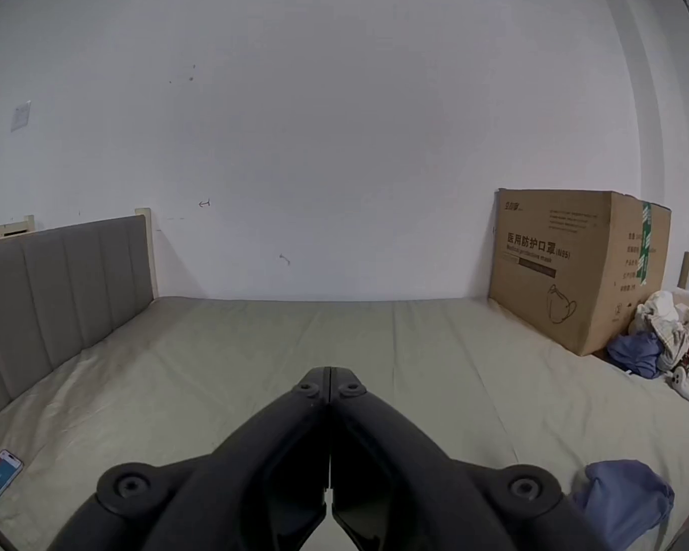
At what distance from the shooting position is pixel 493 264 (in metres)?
1.208

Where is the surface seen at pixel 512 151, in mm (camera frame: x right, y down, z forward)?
(788, -553, 1092)

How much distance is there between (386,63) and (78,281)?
4.457ft

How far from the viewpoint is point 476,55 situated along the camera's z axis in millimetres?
953

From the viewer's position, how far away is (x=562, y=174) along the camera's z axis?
3.758 feet

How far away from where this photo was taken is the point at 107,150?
2.980 feet

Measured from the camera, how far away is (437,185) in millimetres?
1108

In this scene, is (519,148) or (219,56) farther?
(519,148)

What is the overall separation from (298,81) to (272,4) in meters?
0.430

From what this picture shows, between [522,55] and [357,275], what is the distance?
1395 mm

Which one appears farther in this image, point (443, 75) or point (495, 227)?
point (495, 227)

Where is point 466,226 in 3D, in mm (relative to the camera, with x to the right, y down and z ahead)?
(536, -204, 1168)

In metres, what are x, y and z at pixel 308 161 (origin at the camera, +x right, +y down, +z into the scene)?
(-0.138, -0.440, 1.034)

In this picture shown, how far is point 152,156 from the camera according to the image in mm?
950

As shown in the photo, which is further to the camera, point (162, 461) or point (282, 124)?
point (282, 124)

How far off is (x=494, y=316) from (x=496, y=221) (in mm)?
448

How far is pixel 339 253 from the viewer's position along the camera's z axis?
44.98 inches

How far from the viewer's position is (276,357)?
72.2 centimetres

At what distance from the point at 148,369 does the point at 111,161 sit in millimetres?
992

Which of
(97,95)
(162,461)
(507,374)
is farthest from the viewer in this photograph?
(97,95)

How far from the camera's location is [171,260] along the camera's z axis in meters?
1.078

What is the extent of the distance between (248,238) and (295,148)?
1.328 ft

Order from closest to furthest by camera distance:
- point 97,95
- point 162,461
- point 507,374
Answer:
point 162,461
point 507,374
point 97,95
